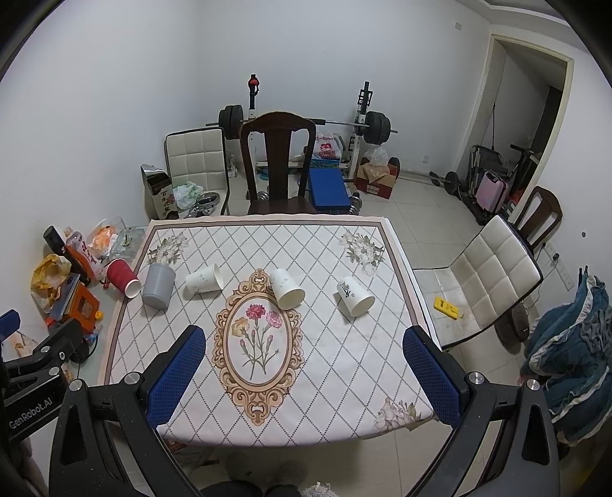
Q1. How long does the white paper cup located at (x=358, y=299) measure from end to end (centimetres)? No need to be exact.
A1. 10 centimetres

Q2. Would the white paper cup located at (x=358, y=299) make it through a 11 centimetres-wide passage?
A2. yes

Q3. What's the straight distance from the white paper cup located at (x=358, y=299) over to the grey cup located at (x=158, y=289) (centimetres)? No need to be exact.
A3. 50 centimetres

Q4. please estimate depth for the white paper cup located at (x=358, y=299)
I need it in centimetres. No need to be exact.
A4. 54 centimetres

